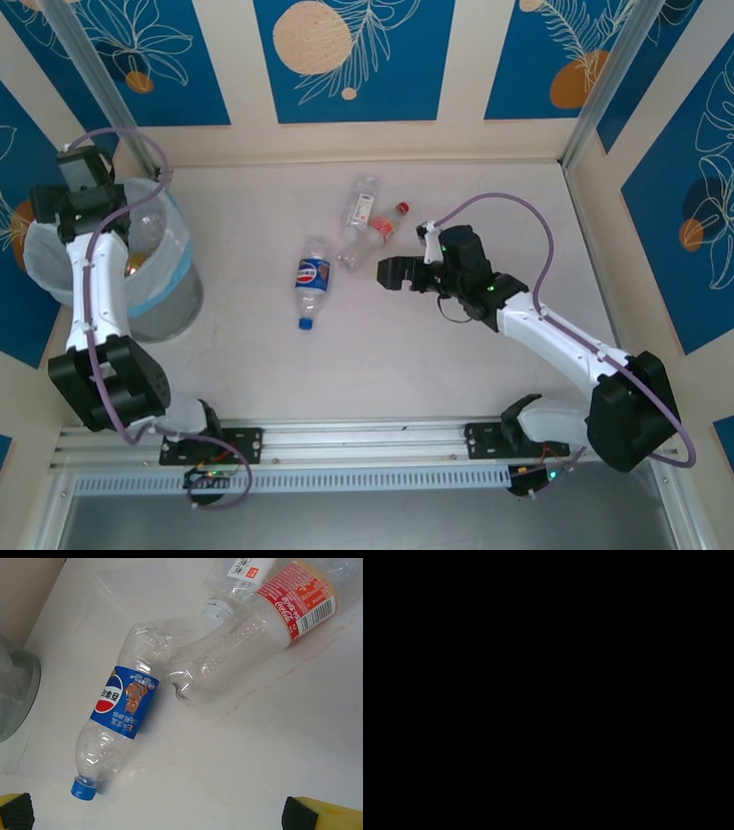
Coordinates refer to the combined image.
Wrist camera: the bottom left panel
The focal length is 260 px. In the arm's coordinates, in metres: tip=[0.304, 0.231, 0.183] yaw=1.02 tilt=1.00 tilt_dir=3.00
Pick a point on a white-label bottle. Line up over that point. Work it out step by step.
White-label bottle: at (240, 571)
Spot straight below the gripper: (257, 820)
Error right in the image ≈ 0.029 m (measured in the arm's xy plane; from this camera angle, the point appears left of the landing spot)
Error up in the image ≈ 0.237 m
Image right, in the arm's axes = (cos(yaw), sin(yaw)) = (cos(1.02), sin(1.02)) = (0.523, 0.852)
Image up, in the arm's axes = (-sin(yaw), cos(yaw)) = (-0.852, 0.523)
Move = error right × image right + error up × image up = 0.029 × (0.523, 0.852) + 0.237 × (-0.852, 0.523) = (-0.187, 0.149) m
New position = tip + move = (0.304, 0.231) + (-0.187, 0.149) = (0.117, 0.380) m
Distance to move = √((-0.187)² + 0.149²) = 0.239 m
Lined up to begin with (within 0.02 m)? 0.239 ≥ 0.02, so no
